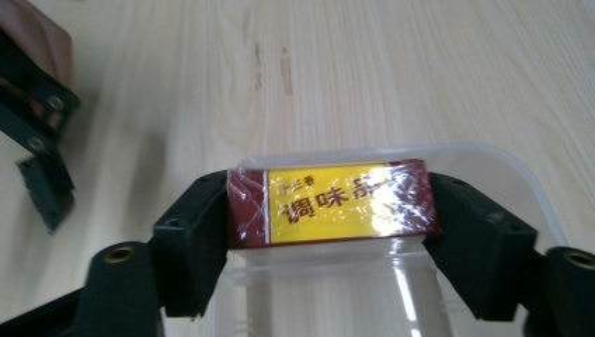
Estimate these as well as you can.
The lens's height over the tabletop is 21cm.
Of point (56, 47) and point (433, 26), point (433, 26) is lower.
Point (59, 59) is 8cm above the tabletop.
